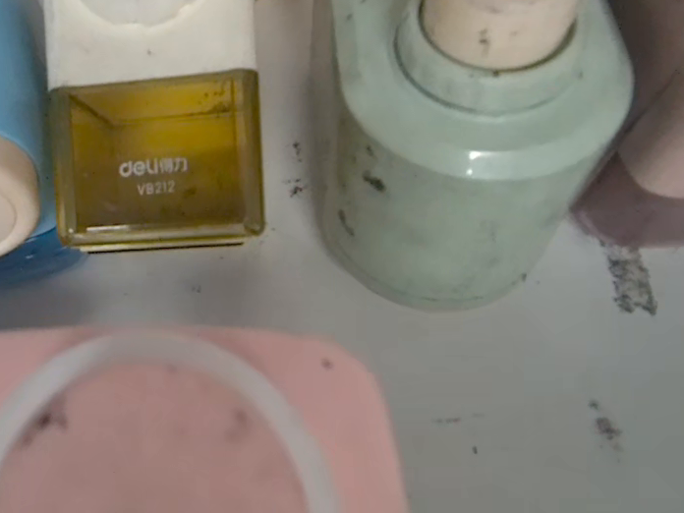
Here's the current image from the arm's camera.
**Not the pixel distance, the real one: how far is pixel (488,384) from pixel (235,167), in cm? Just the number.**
9.0

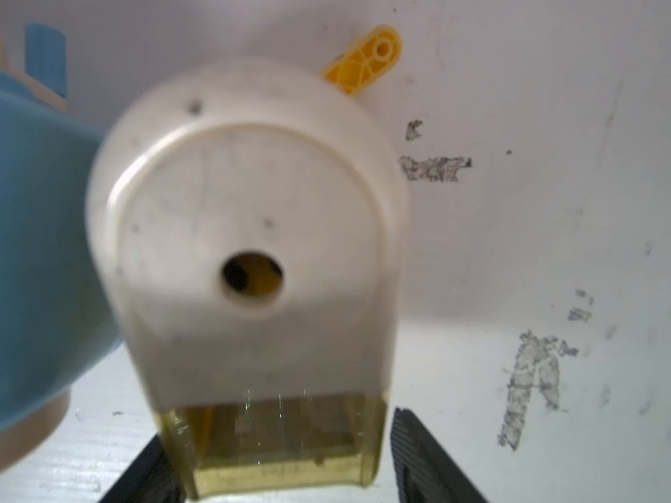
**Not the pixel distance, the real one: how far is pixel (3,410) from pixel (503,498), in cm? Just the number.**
17.4

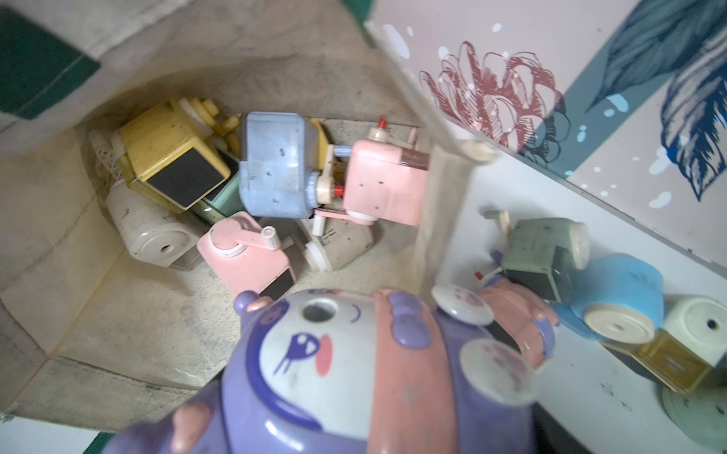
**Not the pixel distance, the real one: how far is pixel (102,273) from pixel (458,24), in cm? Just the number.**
52.2

